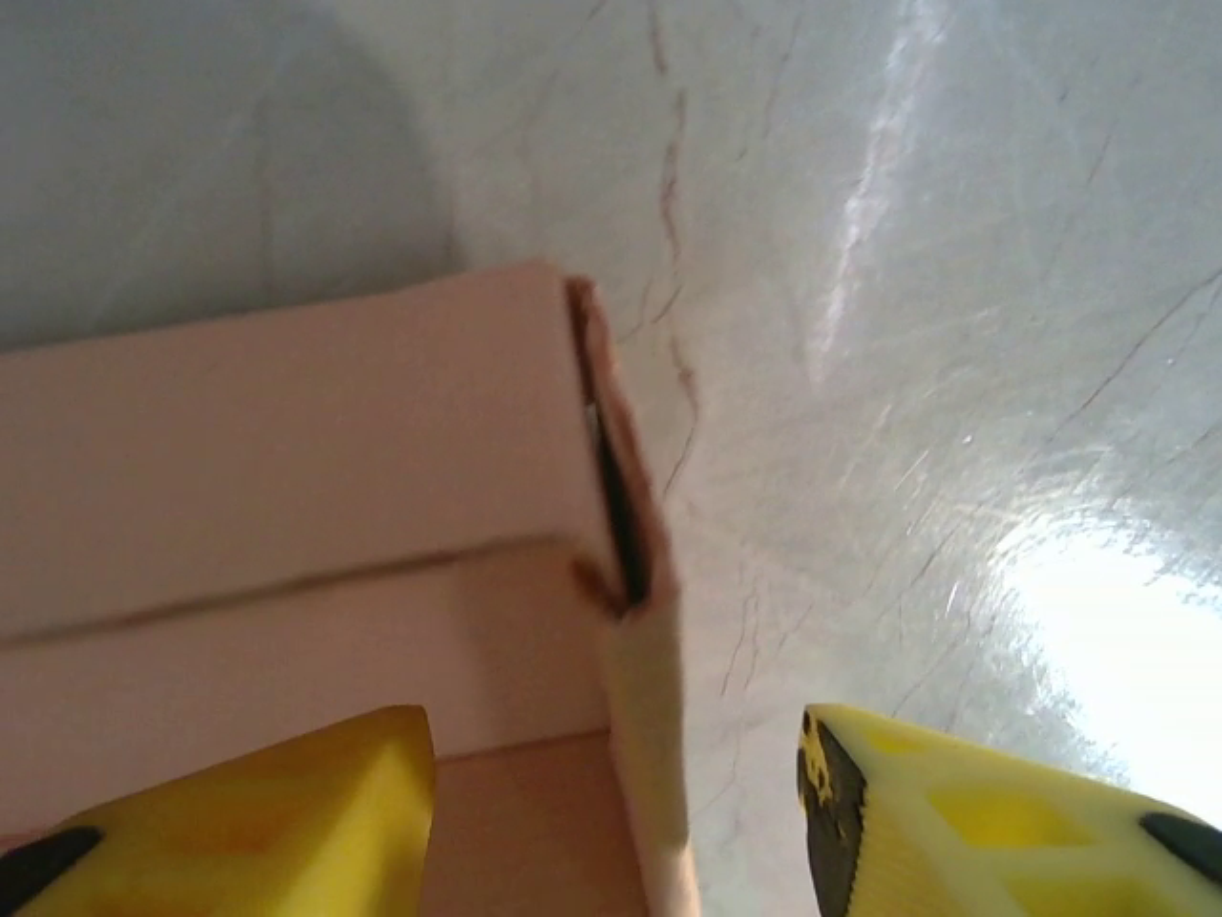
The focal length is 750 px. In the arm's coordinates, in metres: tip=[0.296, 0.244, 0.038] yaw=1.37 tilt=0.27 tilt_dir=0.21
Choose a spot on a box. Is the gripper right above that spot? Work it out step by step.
Box: at (294, 520)
Spot straight below the gripper: (594, 592)
Offset right in the image ≈ -0.035 m
Offset up in the image ≈ 0.026 m
Image right, in the arm's axes = (cos(yaw), sin(yaw)) = (cos(1.37), sin(1.37)) = (0.199, 0.980)
Image up, in the arm's axes = (-sin(yaw), cos(yaw)) = (-0.980, 0.199)
Move = offset right × image right + offset up × image up = -0.035 × (0.199, 0.980) + 0.026 × (-0.980, 0.199) = (-0.032, -0.029) m
Goal = tip + move = (0.296, 0.244) + (-0.032, -0.029) = (0.264, 0.215) m
Length of the move = √((-0.032)² + (-0.029)²) = 0.043 m
Lined up (within 0.02 m)? 0.043 ≥ 0.02, so no
